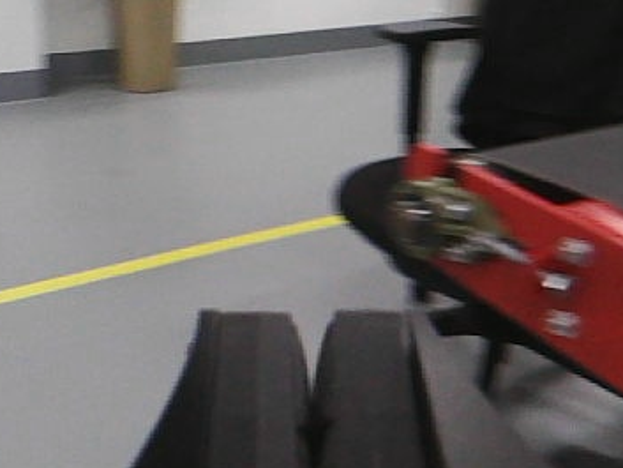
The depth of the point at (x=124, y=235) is 2.24 m.
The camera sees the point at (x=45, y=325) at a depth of 1.90 m.
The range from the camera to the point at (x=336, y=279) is 2.11 m.
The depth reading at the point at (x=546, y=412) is 1.68 m.
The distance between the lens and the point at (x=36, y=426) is 1.60 m.
